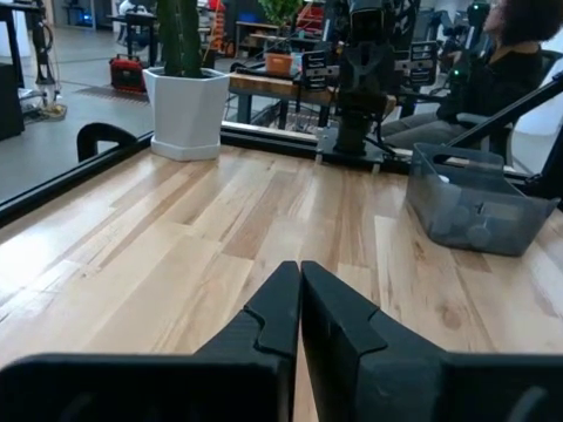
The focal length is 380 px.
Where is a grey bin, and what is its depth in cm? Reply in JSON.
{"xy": [476, 215], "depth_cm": 45.6}
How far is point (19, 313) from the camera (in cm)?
30.7
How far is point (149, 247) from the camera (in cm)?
41.4
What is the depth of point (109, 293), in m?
0.341
